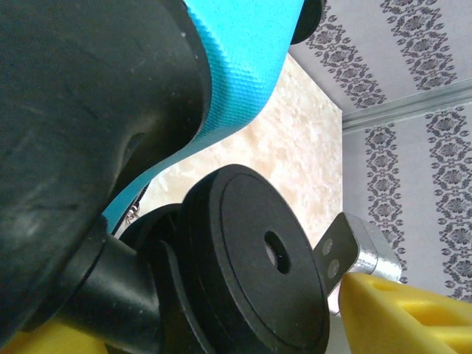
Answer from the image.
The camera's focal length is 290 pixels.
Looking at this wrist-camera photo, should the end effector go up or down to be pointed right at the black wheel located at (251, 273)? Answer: up
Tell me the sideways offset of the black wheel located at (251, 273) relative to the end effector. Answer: right 0.004 m
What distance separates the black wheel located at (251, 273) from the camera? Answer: about 0.069 m
